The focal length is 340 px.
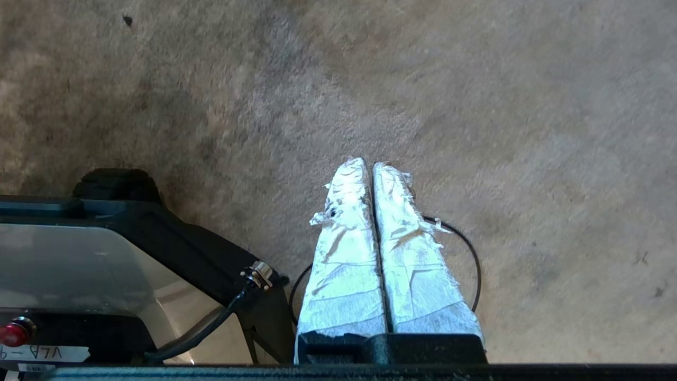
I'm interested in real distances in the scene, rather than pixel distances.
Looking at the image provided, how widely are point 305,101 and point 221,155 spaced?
162 mm

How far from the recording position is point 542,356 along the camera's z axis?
0.68 m

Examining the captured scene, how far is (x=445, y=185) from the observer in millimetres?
565

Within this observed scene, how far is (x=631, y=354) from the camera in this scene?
0.67 meters

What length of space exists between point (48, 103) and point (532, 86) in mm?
757

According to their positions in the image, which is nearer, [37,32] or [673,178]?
[37,32]

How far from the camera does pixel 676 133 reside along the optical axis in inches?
21.33

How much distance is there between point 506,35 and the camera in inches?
19.60

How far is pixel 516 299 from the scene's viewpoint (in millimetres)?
633

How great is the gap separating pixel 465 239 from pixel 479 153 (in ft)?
0.50

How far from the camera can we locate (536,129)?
53.9cm

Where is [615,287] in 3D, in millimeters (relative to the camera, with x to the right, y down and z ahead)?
(517, 176, 625)

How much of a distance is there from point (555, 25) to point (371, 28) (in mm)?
271

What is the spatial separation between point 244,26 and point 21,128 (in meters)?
0.40

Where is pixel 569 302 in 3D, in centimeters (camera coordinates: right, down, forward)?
(43.6, 20.7, 63.5)

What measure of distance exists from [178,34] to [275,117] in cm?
18.4

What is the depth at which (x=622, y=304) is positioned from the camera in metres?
0.64

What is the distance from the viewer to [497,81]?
518 millimetres

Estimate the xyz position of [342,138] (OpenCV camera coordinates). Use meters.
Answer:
(0.006, -0.086, 0.543)
